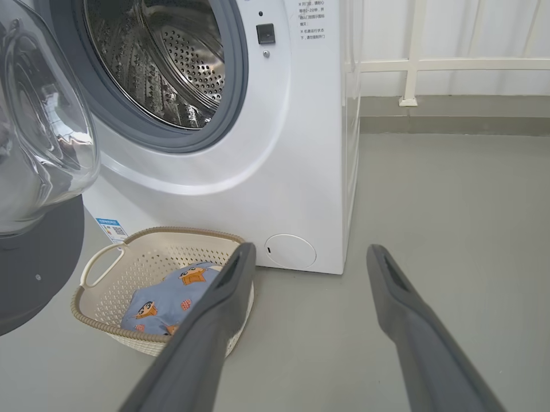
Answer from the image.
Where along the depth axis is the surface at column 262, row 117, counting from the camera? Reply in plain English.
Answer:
From the lens, the surface at column 262, row 117 is about 40.9 centimetres away.
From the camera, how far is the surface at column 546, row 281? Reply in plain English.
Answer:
The range from the camera to the surface at column 546, row 281 is 48.2 centimetres.
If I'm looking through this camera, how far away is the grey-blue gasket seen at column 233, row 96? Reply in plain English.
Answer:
The distance from the camera to the grey-blue gasket seen at column 233, row 96 is 40.0 centimetres.
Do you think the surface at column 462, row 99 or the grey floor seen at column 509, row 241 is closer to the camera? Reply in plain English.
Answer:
Of the surface at column 462, row 99 and the grey floor seen at column 509, row 241, nearest the camera position is the grey floor seen at column 509, row 241.
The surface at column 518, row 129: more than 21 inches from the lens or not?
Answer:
Yes.
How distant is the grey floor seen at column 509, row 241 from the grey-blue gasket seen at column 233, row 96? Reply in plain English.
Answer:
The distance of the grey-blue gasket seen at column 233, row 96 from the grey floor seen at column 509, row 241 is about 63.3 centimetres.
